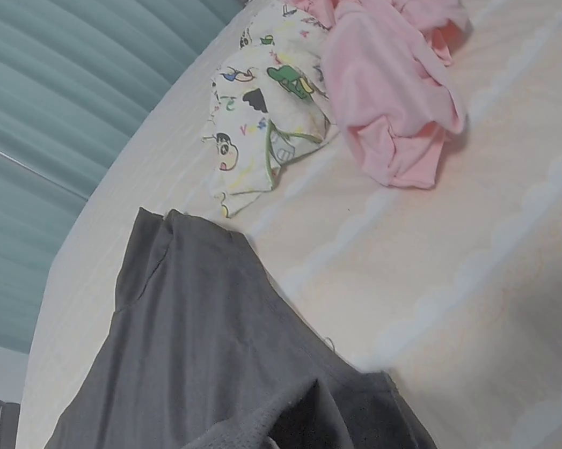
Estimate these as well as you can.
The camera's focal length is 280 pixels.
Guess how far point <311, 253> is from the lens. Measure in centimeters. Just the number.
20.2
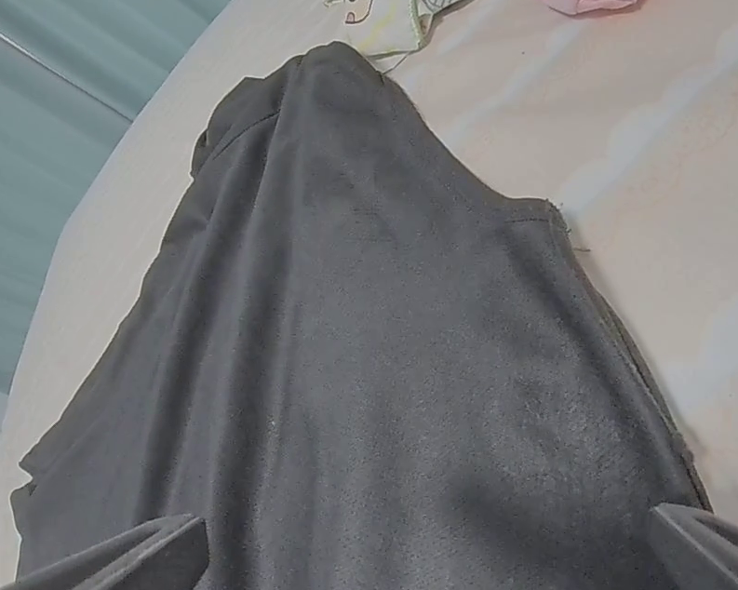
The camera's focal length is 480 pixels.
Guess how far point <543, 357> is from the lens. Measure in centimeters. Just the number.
13.5
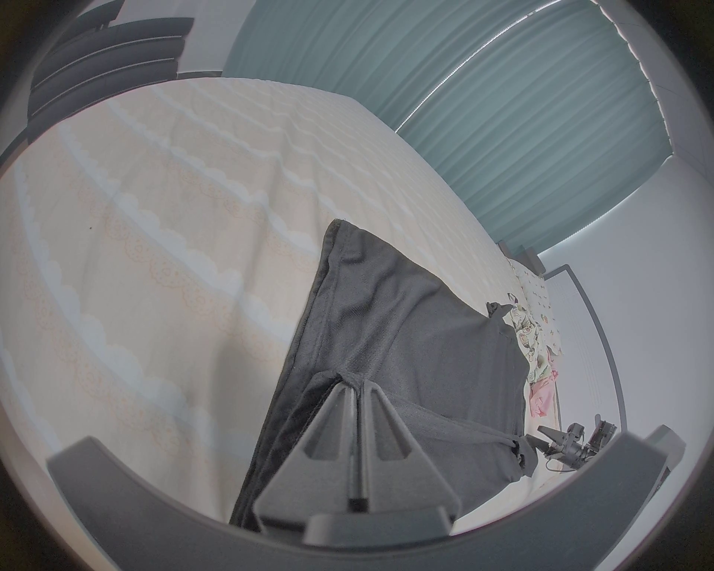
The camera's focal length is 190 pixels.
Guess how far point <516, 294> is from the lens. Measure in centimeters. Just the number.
84.6
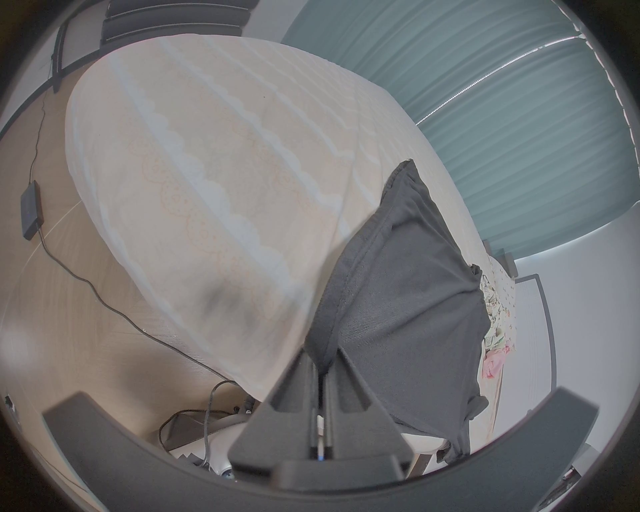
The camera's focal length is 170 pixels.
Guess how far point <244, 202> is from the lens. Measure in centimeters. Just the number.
10.8
